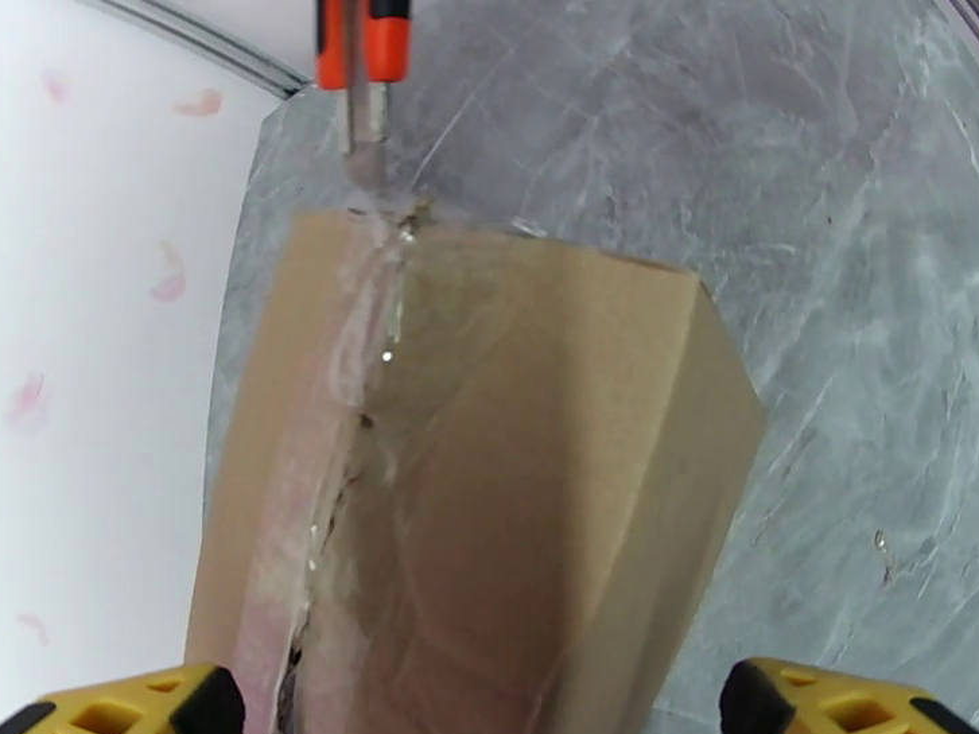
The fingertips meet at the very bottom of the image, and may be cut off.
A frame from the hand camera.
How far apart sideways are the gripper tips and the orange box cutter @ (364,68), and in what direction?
left 0.037 metres
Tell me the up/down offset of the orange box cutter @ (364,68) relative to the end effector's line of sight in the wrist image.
up 0.112 metres
